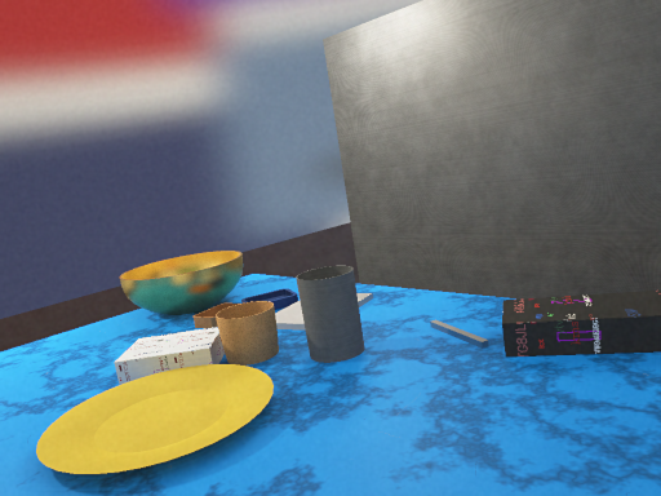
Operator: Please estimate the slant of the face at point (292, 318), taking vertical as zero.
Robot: 88 deg
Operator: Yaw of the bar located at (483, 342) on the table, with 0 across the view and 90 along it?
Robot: 68 deg
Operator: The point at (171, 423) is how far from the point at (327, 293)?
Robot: 22.6 cm
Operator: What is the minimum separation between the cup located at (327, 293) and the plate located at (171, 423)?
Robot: 7.5 cm
